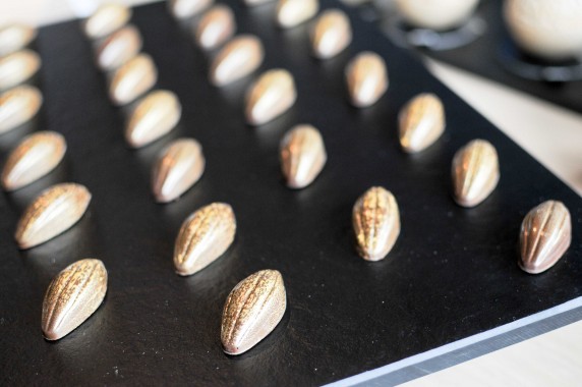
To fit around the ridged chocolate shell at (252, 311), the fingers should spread 0.8 inches.
